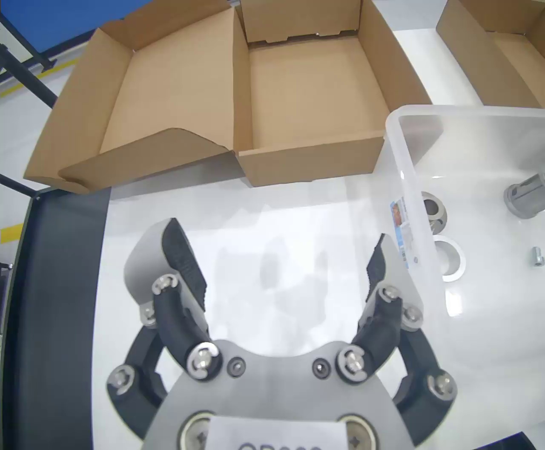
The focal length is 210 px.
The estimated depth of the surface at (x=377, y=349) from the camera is 6.5 centimetres.
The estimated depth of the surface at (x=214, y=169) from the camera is 28.6 centimetres.
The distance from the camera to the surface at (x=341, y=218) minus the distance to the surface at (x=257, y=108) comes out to -7.7 centimetres.
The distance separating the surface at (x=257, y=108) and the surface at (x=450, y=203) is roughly 29.8 centimetres.
